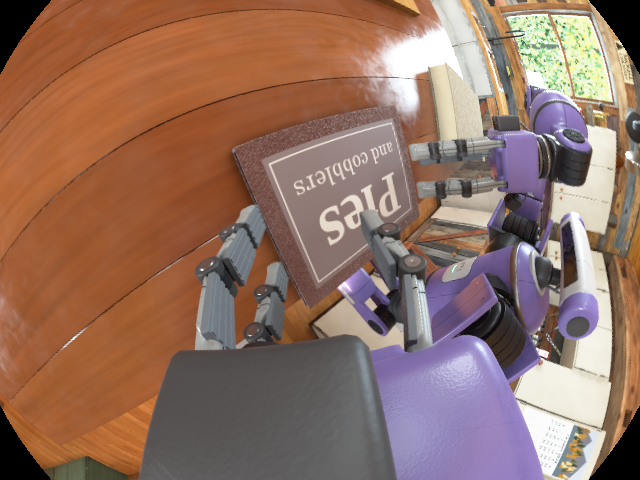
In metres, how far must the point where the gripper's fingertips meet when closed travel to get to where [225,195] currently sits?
0.106

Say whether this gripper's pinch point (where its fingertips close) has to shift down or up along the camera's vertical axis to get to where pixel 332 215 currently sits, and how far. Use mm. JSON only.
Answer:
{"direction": "up", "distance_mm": 33}

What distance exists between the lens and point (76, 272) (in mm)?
108

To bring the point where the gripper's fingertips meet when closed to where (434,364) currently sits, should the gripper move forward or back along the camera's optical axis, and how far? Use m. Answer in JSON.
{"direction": "back", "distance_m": 0.120}

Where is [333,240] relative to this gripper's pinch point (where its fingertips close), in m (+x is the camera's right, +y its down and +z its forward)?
(0.018, -0.004, 0.105)

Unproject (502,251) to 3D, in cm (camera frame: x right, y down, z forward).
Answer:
(41.6, 2.6, 37.1)

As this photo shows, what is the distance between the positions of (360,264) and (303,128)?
0.190 metres

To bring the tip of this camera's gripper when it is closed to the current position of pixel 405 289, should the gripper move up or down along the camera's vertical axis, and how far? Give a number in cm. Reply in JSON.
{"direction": "down", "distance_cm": 1.7}

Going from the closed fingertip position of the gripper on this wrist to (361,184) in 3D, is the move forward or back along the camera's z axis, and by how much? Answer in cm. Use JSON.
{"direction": "forward", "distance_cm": 11.5}

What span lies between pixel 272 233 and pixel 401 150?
9.51 inches

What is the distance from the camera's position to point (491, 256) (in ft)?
1.290

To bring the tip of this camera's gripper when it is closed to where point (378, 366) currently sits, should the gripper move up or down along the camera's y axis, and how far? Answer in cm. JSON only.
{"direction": "down", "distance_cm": 2.2}

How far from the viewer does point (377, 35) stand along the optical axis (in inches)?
9.91

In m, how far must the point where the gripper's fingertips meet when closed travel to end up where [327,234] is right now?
0.099

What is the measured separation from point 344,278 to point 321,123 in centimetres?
19.4

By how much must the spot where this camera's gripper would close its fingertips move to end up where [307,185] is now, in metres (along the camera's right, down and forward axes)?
(-0.012, -0.063, 0.070)

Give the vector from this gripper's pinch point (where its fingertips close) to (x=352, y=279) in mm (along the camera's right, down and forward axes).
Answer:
(115, 133, 588)

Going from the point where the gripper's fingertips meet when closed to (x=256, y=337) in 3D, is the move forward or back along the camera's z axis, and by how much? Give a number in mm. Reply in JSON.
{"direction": "back", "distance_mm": 37}

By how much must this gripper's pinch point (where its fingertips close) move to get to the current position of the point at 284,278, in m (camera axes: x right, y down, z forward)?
(-0.028, 0.027, 0.024)

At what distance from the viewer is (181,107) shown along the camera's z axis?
0.473ft
